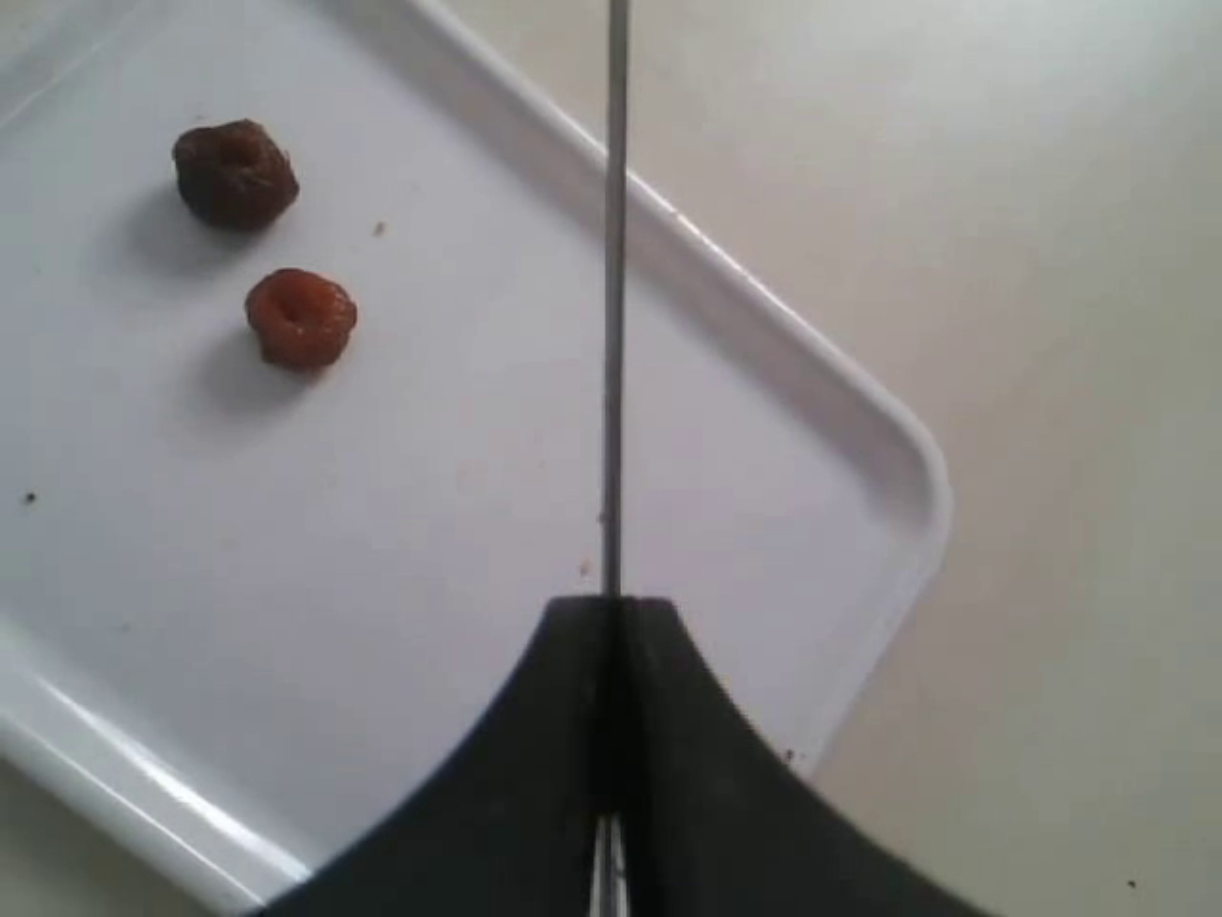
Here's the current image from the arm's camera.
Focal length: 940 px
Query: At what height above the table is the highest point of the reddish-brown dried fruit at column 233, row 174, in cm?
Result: Its top is 2.0 cm up.
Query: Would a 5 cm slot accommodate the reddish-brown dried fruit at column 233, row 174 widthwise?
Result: Yes
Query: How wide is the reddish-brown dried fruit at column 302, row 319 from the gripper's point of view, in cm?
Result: It's about 2.3 cm across.
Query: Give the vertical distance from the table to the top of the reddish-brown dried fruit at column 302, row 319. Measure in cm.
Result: It reaches 1.9 cm.
